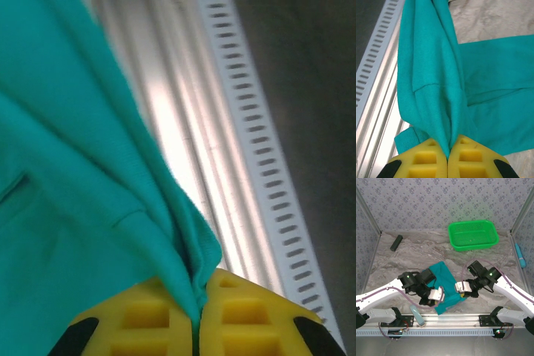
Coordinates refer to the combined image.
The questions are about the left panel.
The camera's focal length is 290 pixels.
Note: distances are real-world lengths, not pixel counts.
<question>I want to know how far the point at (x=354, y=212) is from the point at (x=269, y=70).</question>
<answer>16.3 cm</answer>
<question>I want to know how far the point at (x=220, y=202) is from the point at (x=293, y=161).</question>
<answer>8.3 cm</answer>
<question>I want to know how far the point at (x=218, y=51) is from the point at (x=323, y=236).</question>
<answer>20.4 cm</answer>
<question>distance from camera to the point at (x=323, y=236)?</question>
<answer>26.8 cm</answer>
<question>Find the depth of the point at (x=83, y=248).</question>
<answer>23.1 cm</answer>
